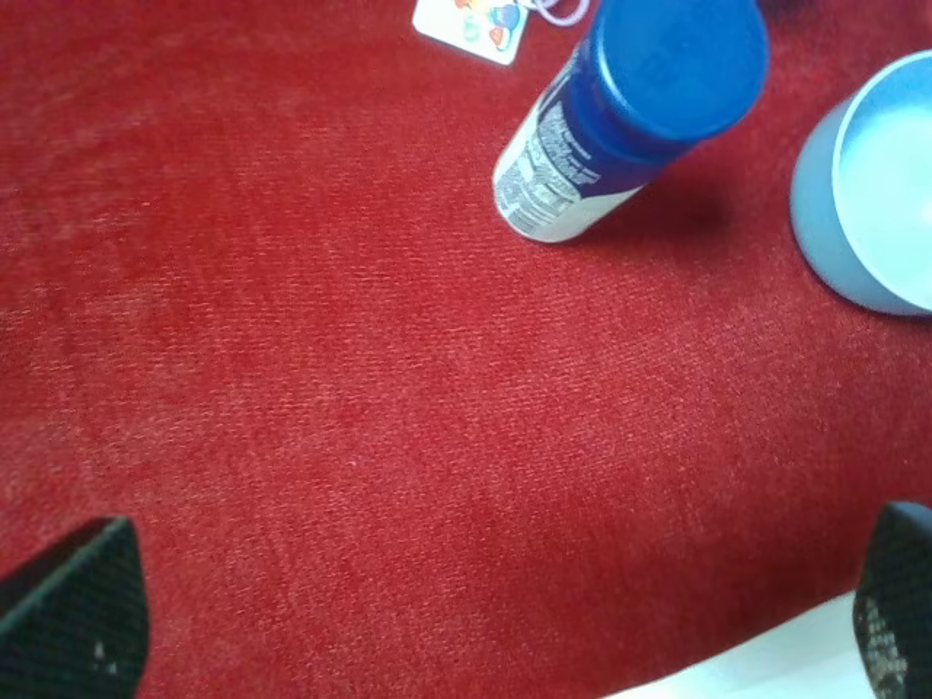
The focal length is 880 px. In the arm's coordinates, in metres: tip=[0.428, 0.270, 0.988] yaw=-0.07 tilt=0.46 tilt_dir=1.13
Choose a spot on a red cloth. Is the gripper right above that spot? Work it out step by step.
Red cloth: pixel (423, 452)
Where the gripper would land: (371, 435)
Offset right in the picture: about 0.024 m
Offset up in the picture: about -0.007 m
Picture right, in the arm's axes = (cos(yaw), sin(yaw)) = (cos(-0.07), sin(-0.07)) = (0.998, -0.070)
Picture up, in the arm's axes = (-sin(yaw), cos(yaw)) = (0.070, 0.998)
Move = offset right * picture right + offset up * picture up = 0.024 * (0.998, -0.070) + (-0.007) * (0.070, 0.998) = (0.023, -0.009) m
Target = tip + move = (0.428, 0.270) + (0.023, -0.009) = (0.451, 0.261) m
Distance to move = sqrt(0.023^2 + (-0.009)^2) = 0.025 m
Lined up (within 0.02 m)? 0.025 >= 0.02, so no
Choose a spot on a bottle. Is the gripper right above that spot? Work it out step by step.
Bottle: pixel (664, 73)
Where the gripper would land: (371, 435)
Offset right in the picture: about 0.068 m
Offset up in the picture: about 0.108 m
Picture right, in the arm's axes = (cos(yaw), sin(yaw)) = (cos(-0.07), sin(-0.07)) = (0.998, -0.070)
Picture up, in the arm's axes = (-sin(yaw), cos(yaw)) = (0.070, 0.998)
Move = offset right * picture right + offset up * picture up = 0.068 * (0.998, -0.070) + 0.108 * (0.070, 0.998) = (0.075, 0.103) m
Target = tip + move = (0.428, 0.270) + (0.075, 0.103) = (0.503, 0.373) m
Distance to move = sqrt(0.075^2 + 0.103^2) = 0.127 m
Lined up (within 0.02 m)? 0.127 >= 0.02, so no
